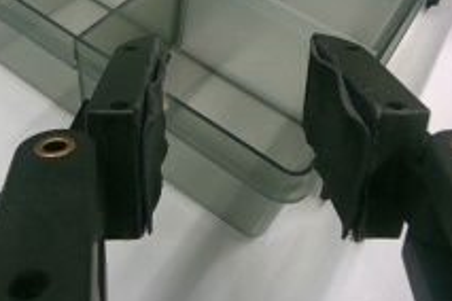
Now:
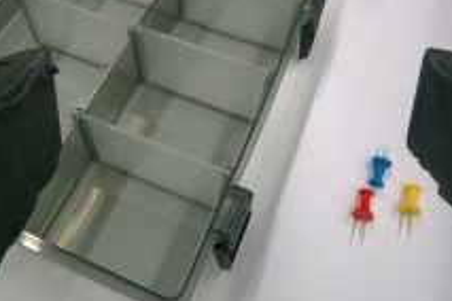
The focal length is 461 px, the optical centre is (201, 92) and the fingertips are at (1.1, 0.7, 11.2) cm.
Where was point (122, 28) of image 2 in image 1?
out of view
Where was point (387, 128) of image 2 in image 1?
out of view
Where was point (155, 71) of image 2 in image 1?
out of view
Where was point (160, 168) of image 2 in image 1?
[265, 62]
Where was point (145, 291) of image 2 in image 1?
[258, 155]
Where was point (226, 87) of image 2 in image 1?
out of view
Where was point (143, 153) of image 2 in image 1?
[253, 31]
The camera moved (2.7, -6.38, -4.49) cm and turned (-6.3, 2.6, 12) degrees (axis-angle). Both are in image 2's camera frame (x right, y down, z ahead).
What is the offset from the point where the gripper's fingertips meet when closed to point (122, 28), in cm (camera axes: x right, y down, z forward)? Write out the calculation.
Match in image 1: out of view, so can't triangulate
Estimated depth ~ 21.0 cm
Right of the camera = (x - centre x) * depth / focal length = (122 - 201) * 21.0 / 461 = -3.6 cm
Down from the camera = (y - centre y) * depth / focal length = (28 - 92) * 21.0 / 461 = -2.9 cm
From the fingertips = (right, down, depth) - fingertips = (-3.6, -2.9, 21.0) - (1.1, 0.7, 11.2) = (-4.7, -3.6, 9.8) cm
Between the fingers? no
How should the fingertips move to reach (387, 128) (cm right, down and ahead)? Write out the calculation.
Match in image 1: out of view, so can't triangulate
Estimated depth ~ 23.0 cm
Right of the camera = (x - centre x) * depth / focal length = (387 - 201) * 23.0 / 461 = 9.3 cm
Down from the camera = (y - centre y) * depth / focal length = (128 - 92) * 23.0 / 461 = 1.8 cm
From the fingertips = (right, down, depth) - fingertips = (9.3, 1.8, 23.0) - (1.1, 0.7, 11.2) = (8.2, 1.1, 11.8) cm
Between the fingers? no
